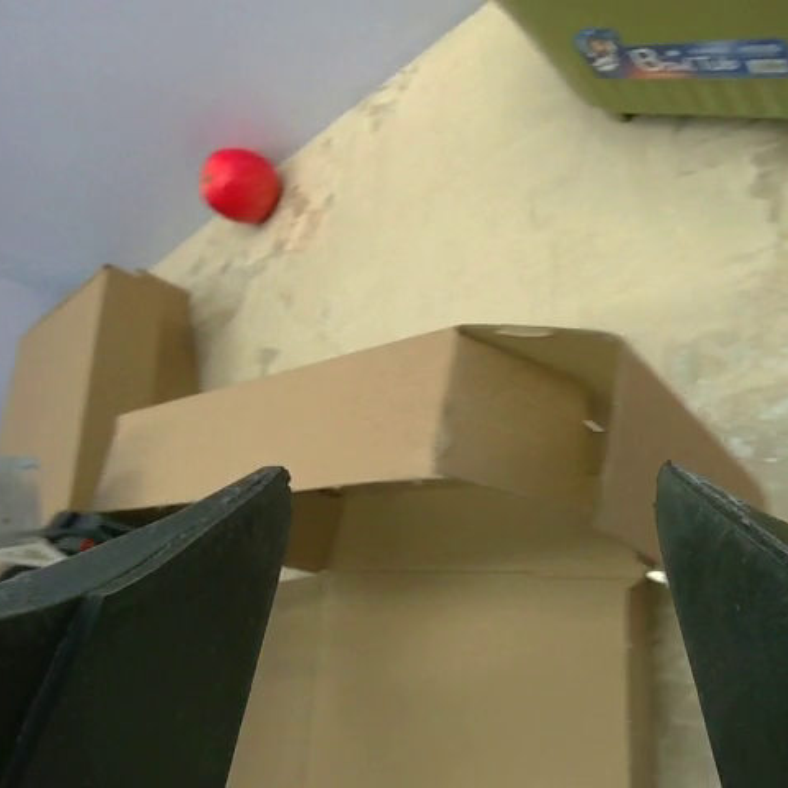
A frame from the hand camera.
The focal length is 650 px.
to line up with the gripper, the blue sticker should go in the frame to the left.
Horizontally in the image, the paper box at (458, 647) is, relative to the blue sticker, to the left.
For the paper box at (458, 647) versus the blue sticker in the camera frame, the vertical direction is down.
